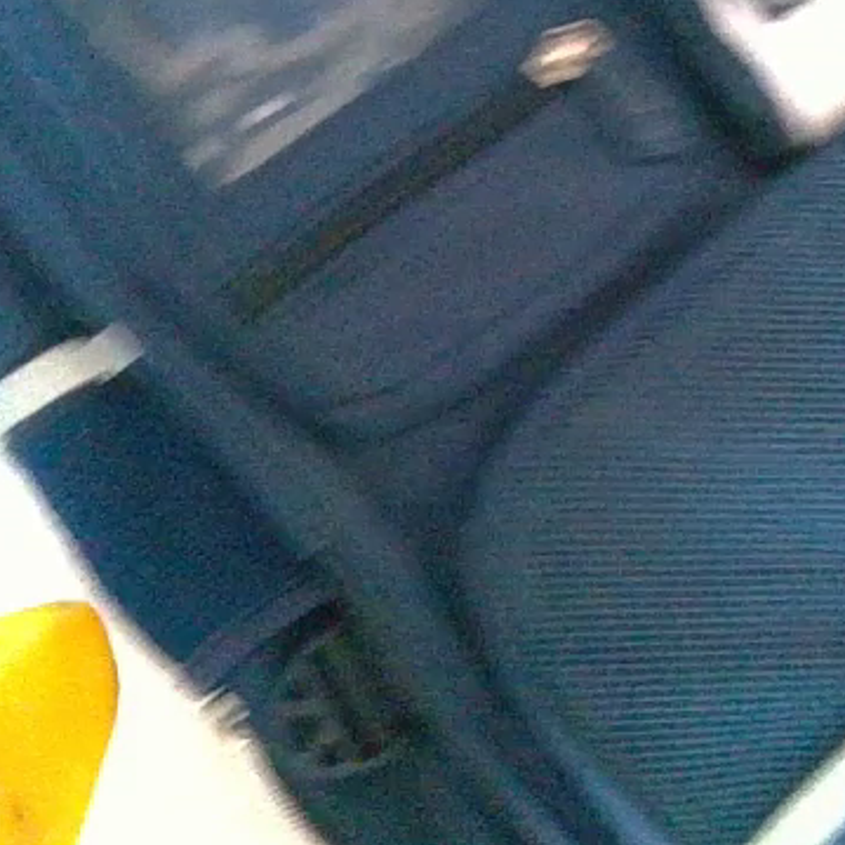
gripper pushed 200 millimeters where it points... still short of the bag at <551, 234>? no
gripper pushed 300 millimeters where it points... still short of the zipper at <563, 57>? no
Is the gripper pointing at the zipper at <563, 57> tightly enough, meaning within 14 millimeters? no
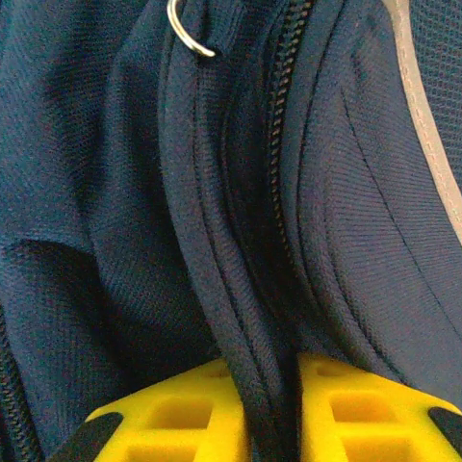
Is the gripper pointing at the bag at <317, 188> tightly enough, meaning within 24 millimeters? no
